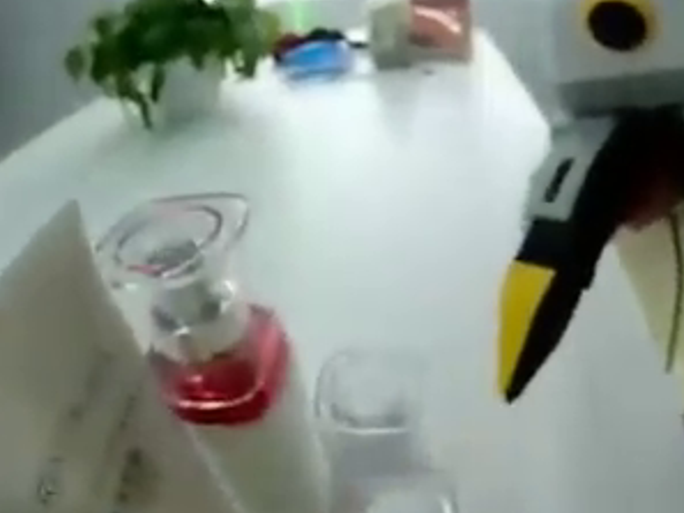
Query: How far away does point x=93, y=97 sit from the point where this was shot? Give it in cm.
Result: Roughly 243.9 centimeters.
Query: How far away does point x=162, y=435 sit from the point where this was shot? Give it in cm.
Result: Roughly 9.8 centimeters.
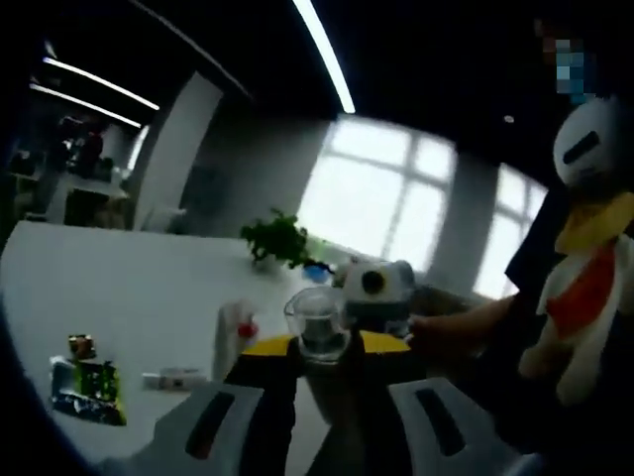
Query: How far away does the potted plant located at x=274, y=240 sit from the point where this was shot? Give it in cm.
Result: Roughly 106.8 centimeters.
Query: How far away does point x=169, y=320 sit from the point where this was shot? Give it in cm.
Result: Roughly 39.5 centimeters.
